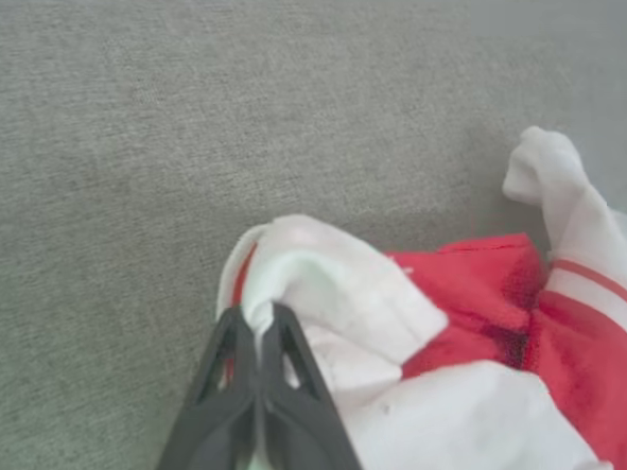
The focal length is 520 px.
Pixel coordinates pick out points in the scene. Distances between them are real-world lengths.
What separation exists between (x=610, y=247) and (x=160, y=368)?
0.589ft

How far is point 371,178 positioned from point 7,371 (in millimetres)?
166

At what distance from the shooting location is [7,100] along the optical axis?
0.171m

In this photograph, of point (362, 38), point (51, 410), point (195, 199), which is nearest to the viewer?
point (51, 410)

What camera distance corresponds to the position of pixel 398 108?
267mm

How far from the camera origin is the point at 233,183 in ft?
0.678

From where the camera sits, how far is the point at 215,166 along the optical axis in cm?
20.5

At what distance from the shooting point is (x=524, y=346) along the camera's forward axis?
0.700 ft

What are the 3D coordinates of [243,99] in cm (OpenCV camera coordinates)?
(-3.0, -5.8, 22.0)

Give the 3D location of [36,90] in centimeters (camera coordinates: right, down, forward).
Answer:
(-9.8, -5.1, 17.7)

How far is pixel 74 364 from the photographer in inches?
6.33

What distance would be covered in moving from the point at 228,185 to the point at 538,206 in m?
0.173

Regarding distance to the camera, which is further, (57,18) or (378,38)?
(378,38)

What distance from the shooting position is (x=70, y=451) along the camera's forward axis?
0.155 metres

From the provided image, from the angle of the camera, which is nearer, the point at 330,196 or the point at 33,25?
the point at 33,25

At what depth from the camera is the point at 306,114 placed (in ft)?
0.773

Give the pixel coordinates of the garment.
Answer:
[544,417]

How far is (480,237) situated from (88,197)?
188mm
